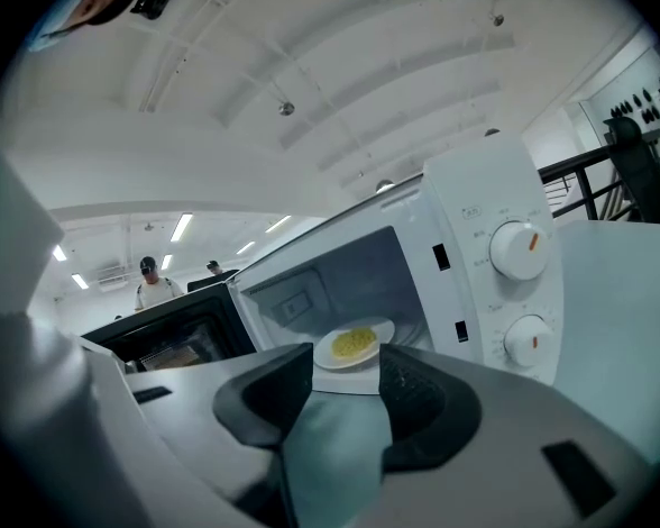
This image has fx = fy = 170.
1. Is the point at (450, 126) more in the foreground than the point at (459, 335)? True or false?
false
2. Is the point at (449, 210) more in the foreground than the point at (295, 161)? True or false?
true
3. Is the point at (266, 311) more in the foreground than the point at (413, 339)? True or false?
false
